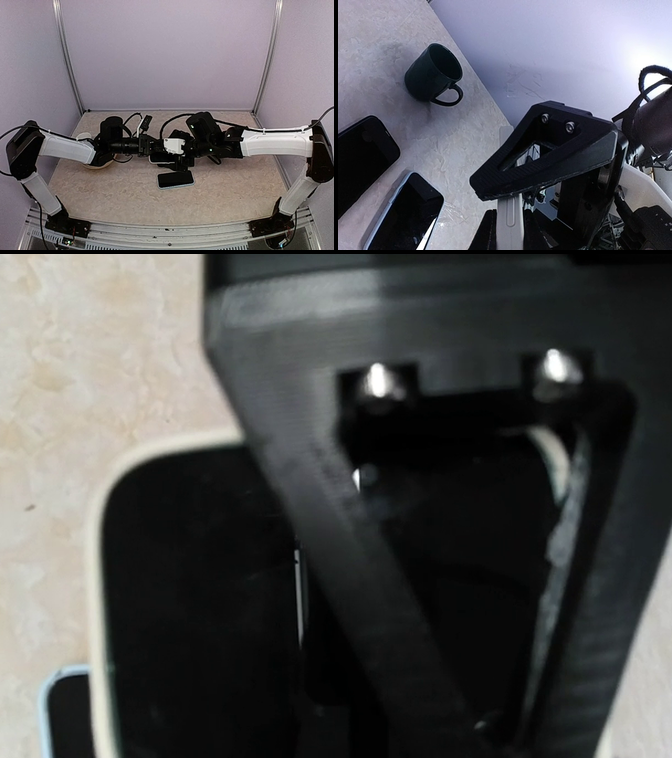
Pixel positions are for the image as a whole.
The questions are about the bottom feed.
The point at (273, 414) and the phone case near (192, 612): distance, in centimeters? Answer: 3.5
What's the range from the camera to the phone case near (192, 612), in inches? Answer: 3.2
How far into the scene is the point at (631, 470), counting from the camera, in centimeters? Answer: 6.2
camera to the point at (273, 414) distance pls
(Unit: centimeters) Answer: 6.3
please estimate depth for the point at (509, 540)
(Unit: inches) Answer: 3.1
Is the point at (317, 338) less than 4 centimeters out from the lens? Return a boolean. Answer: false
